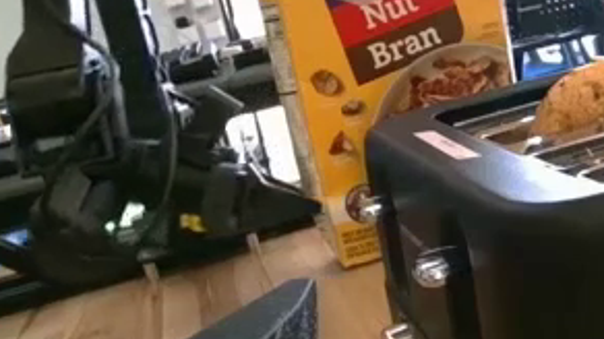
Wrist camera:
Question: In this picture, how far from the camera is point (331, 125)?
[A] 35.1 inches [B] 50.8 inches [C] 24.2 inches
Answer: C

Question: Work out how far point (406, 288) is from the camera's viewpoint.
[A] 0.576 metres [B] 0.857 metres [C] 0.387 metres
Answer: C

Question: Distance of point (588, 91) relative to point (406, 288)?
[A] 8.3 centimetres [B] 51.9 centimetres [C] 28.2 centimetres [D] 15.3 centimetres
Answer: D

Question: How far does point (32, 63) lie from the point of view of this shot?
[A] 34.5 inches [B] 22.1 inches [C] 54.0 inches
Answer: B

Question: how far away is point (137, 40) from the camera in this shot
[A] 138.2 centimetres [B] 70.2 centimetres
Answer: B

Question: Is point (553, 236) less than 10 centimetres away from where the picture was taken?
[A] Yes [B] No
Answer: B

